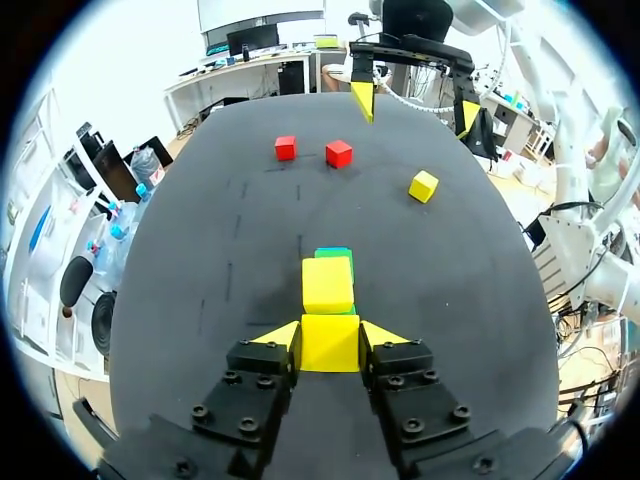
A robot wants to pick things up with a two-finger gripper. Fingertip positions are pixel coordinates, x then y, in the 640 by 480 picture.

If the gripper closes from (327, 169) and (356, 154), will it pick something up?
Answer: Yes

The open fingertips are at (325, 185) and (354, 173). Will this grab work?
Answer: No

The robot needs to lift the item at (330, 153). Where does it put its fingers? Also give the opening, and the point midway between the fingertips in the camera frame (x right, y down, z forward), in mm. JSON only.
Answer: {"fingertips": [[320, 161], [354, 155]], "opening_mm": 59, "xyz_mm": [14, -139, 322]}

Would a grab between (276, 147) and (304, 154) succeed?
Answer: Yes

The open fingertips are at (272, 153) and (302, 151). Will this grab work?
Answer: Yes

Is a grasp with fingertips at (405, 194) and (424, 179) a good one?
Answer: Yes

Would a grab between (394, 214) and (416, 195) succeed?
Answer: No

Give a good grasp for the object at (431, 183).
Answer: [[407, 181], [436, 200]]

